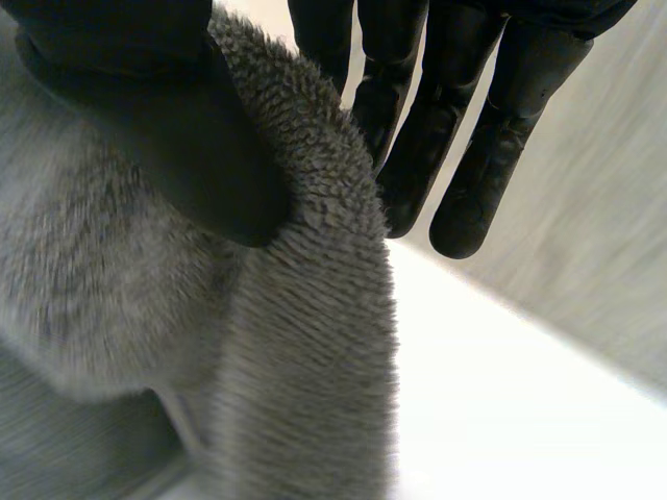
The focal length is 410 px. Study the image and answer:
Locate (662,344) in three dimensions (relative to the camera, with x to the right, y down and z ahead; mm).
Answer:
(419, 123, 512)

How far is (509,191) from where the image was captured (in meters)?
0.632

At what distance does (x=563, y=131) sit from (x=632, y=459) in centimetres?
41.9

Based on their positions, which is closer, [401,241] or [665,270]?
[665,270]

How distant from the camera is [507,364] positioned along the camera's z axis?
42.9 cm

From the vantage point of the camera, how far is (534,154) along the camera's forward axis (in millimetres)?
603

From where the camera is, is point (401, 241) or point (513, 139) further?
point (401, 241)

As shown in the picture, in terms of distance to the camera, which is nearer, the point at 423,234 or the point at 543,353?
the point at 543,353

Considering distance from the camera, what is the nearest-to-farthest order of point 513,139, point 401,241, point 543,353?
point 513,139, point 543,353, point 401,241

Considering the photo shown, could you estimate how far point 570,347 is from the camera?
521 millimetres

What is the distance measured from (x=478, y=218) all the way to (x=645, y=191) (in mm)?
539

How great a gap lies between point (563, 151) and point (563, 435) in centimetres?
39.8

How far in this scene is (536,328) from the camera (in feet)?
1.786

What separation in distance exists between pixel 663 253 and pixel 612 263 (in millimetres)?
55

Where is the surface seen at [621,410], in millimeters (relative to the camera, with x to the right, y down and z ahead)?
(297, 167, 414)

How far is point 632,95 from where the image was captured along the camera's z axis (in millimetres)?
517

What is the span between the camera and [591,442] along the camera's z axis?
13.77 inches

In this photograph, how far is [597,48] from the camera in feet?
1.772

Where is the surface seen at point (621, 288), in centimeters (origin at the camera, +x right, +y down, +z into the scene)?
(38.6, 5.5, 53.8)

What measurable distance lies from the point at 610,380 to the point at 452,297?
0.653ft

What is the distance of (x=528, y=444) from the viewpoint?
32.1 cm

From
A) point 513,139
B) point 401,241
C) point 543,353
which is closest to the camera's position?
point 513,139

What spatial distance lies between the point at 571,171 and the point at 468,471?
459 millimetres
